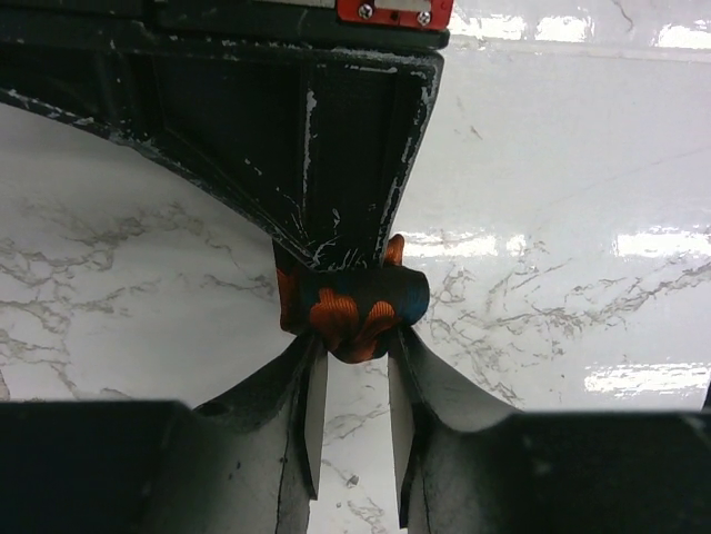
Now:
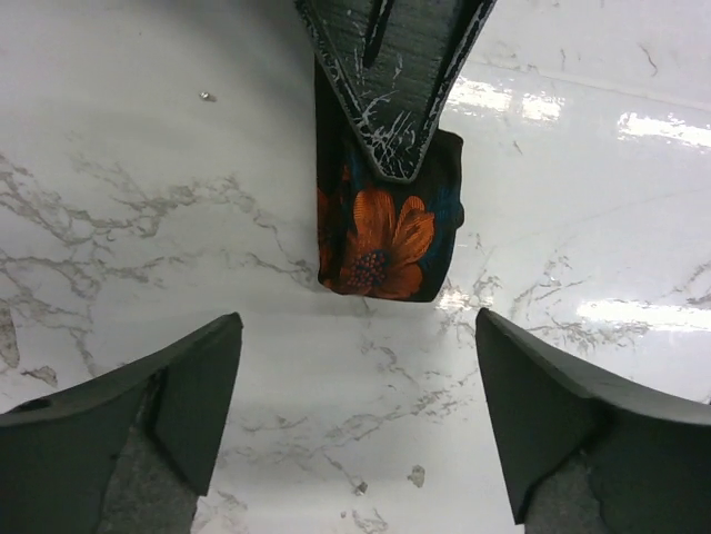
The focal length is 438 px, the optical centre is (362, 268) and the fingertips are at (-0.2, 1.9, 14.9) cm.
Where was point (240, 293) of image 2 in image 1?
[204, 313]
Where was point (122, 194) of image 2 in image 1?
[72, 232]
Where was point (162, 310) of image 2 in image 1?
[133, 337]
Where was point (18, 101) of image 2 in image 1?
out of view
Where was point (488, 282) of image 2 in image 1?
[458, 276]
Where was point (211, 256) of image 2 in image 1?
[170, 281]
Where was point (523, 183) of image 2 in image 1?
[486, 170]
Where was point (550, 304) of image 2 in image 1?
[529, 291]
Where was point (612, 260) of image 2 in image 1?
[595, 240]
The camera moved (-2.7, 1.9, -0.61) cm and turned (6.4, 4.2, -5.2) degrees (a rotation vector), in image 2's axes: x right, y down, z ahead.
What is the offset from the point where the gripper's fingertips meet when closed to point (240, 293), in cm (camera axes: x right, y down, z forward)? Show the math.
Same point in image 1: (204, 313)
Lens distortion: small
With the camera's turn undone = (204, 313) rotated by (-6.4, -4.2, 5.2) degrees = (158, 349)
Shift in x = 158 - 240 = -82 px
Pixels from centre = 158 - 362 = -204 px
Depth = (focal length * move right - pixels from centre * move ahead) / shift = (438 * (-2.7) - (-204) * (-0.61)) / (-82) = (-1182.6 - 124.44) / (-82) = -1307.04 / (-82) = 15.9 cm
Right of the camera = (x - centre x) * depth / focal length = (240 - 362) * 15.9 / 438 = -4.4 cm
Down from the camera = (y - centre y) * depth / focal length = (293 - 268) * 15.9 / 438 = 0.9 cm
From the fingertips = (right, down, depth) - fingertips = (-4.4, 0.9, 15.9) - (-0.2, 1.9, 14.9) = (-4.2, -1.0, 1.0) cm
Is that point where the fingertips would close? maybe
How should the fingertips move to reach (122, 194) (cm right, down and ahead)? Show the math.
Same point in image 1: (72, 232)
Lens distortion: small
With the camera's turn undone = (72, 232) rotated by (-6.4, -4.2, 5.2) degrees = (28, 252)
Shift in x = 28 - 122 = -94 px
Pixels from centre = 28 - 362 = -334 px
Depth = (focal length * move right - pixels from centre * move ahead) / shift = (438 * (-2.7) - (-334) * (-0.61)) / (-94) = (-1182.6 - 203.74) / (-94) = -1386.34 / (-94) = 14.7 cm
Right of the camera = (x - centre x) * depth / focal length = (122 - 362) * 14.7 / 438 = -8.1 cm
Down from the camera = (y - centre y) * depth / focal length = (194 - 268) * 14.7 / 438 = -2.5 cm
From the fingertips = (right, down, depth) - fingertips = (-8.1, -2.5, 14.7) - (-0.2, 1.9, 14.9) = (-7.9, -4.4, -0.2) cm
Is that point where the fingertips would close? no
